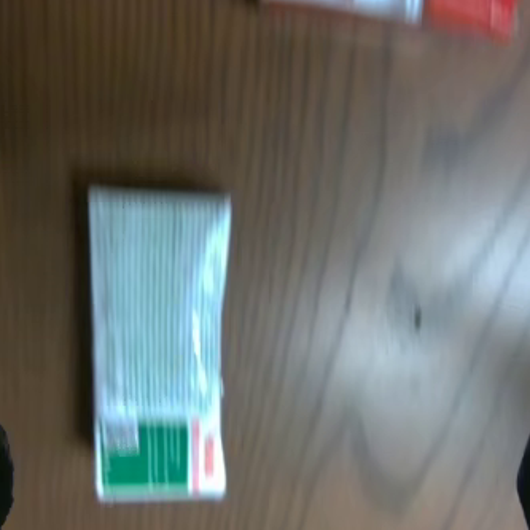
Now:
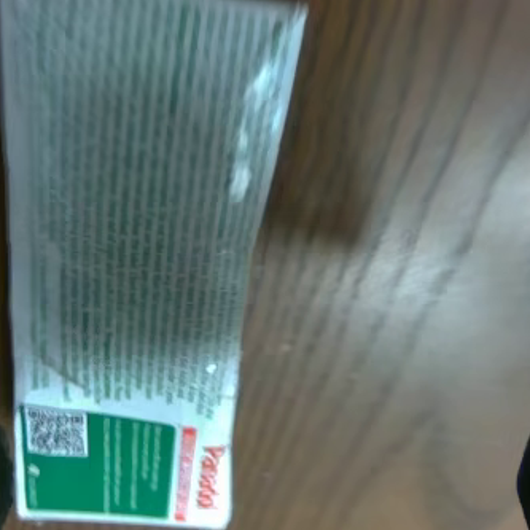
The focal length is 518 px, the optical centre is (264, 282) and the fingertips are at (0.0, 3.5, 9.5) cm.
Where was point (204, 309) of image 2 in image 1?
[198, 350]
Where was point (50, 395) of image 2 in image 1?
[117, 407]
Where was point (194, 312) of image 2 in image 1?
[193, 351]
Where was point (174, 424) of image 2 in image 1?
[186, 416]
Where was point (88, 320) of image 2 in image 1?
[137, 359]
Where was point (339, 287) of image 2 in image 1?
[278, 334]
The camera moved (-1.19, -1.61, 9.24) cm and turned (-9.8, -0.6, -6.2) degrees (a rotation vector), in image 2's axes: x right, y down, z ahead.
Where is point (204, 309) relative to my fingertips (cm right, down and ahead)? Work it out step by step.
In image 1: (198, 350)
Lens distortion: small
Without the rotation = (198, 350) rotated by (9.8, 0.6, 6.2) degrees = (202, 254)
Parallax in y = 254 - 309 = -55 px
Pixels from centre = 254 - 282 = -28 px
Depth = (focal length * move down - pixels from centre * move ahead) / parallax = (518 * (-1.61) - (-28) * 9.24) / (-55) = (-833.98 - (-258.72)) / (-55) = -575.26 / (-55) = 10.5 cm
Right of the camera = (x - centre x) * depth / focal length = (204 - 264) * 10.5 / 518 = -1.2 cm
Down from the camera = (y - centre y) * depth / focal length = (309 - 282) * 10.5 / 518 = 0.5 cm
Offset = (right, down, depth) - fingertips = (-1.2, 0.5, 10.5) - (0.0, 3.5, 9.5) = (-1.2, -3.0, 1.0) cm
Between the fingers? no
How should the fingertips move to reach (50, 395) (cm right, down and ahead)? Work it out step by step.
In image 1: (117, 407)
Lens distortion: small
Without the rotation = (117, 407) rotated by (9.8, 0.6, 6.2) degrees = (119, 300)
Parallax in y = 300 - 395 = -95 px
Pixels from centre = 300 - 282 = 18 px
Depth = (focal length * move down - pixels from centre * move ahead) / parallax = (518 * (-1.61) - 18 * 9.24) / (-95) = (-833.98 - 166.32) / (-95) = -1000.3 / (-95) = 10.5 cm
Right of the camera = (x - centre x) * depth / focal length = (50 - 264) * 10.5 / 518 = -4.3 cm
Down from the camera = (y - centre y) * depth / focal length = (395 - 282) * 10.5 / 518 = 2.3 cm
Offset = (right, down, depth) - fingertips = (-4.3, 2.3, 10.5) - (0.0, 3.5, 9.5) = (-4.3, -1.2, 1.0) cm
Between the fingers? maybe
